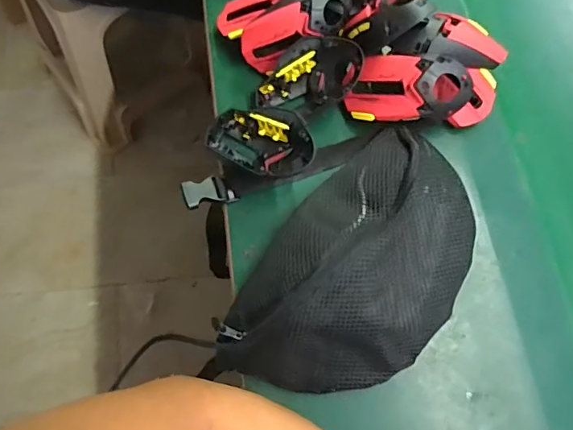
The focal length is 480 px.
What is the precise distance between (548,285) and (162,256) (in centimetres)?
90.1

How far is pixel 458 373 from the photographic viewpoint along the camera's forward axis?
44.3cm

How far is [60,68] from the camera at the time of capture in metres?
1.145

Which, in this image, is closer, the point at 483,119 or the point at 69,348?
the point at 483,119

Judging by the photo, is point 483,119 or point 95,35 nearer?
point 483,119

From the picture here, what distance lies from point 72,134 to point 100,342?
0.562 metres

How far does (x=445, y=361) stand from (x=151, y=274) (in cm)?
86.2

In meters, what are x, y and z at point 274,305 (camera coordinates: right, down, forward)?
(-0.011, 0.072, 0.389)

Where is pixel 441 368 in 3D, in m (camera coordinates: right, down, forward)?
(0.135, 0.135, 0.445)

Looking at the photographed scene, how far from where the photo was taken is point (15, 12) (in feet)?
4.040

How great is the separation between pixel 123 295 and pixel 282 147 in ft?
2.484

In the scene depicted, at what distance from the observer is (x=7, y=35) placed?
124.0cm

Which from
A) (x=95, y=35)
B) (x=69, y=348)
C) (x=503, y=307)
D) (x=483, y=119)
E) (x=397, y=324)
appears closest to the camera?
(x=397, y=324)

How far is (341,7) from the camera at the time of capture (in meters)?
0.492

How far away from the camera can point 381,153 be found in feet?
1.623

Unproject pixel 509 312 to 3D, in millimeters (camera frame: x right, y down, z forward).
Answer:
(198, 88, 458)

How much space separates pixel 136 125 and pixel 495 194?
91.8cm

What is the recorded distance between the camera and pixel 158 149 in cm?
119.3

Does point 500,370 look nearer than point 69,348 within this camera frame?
Yes

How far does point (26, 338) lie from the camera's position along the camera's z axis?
1.052m

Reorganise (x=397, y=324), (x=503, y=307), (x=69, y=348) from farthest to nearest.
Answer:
(x=69, y=348) → (x=503, y=307) → (x=397, y=324)

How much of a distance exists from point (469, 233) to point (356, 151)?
132mm

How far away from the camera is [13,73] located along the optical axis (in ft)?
4.042
